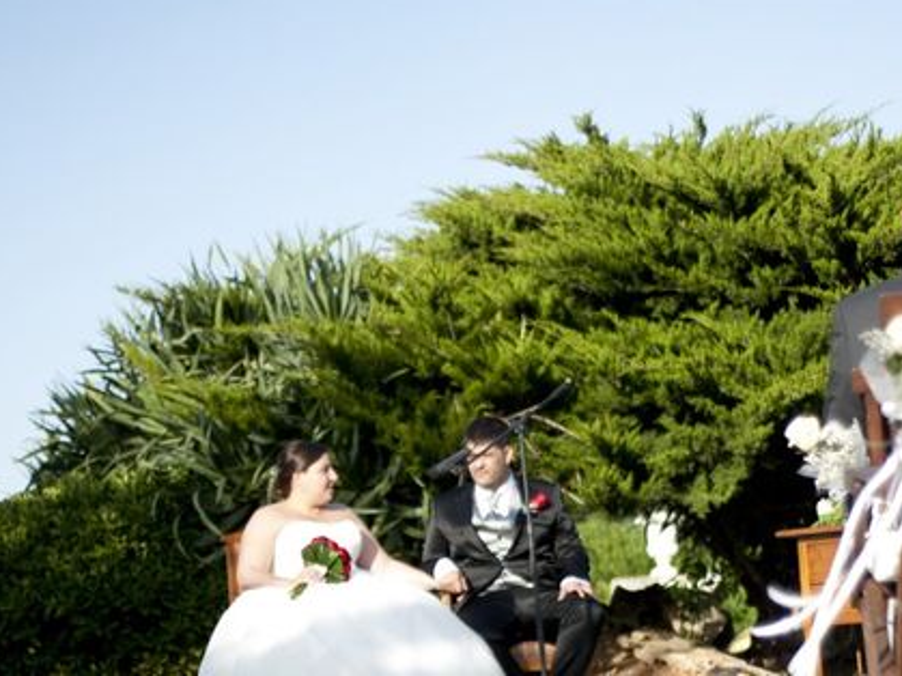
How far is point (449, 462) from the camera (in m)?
9.629
